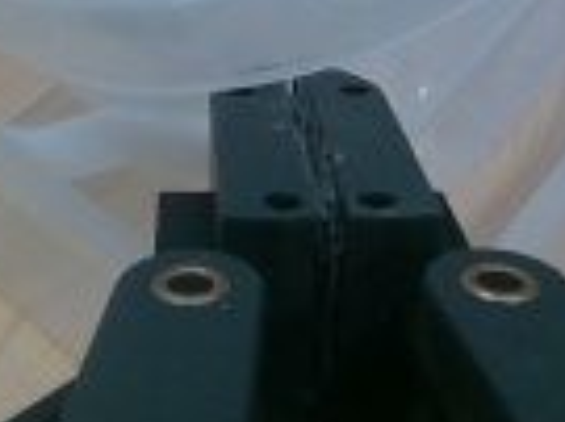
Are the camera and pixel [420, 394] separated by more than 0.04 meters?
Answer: Yep.
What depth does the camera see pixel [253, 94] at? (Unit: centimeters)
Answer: I'd estimate 12.5 centimeters.
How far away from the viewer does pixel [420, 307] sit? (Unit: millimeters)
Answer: Around 80 millimeters.
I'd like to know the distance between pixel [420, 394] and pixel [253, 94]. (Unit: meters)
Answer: I get 0.055 meters.
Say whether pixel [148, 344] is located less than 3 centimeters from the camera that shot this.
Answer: Nope.
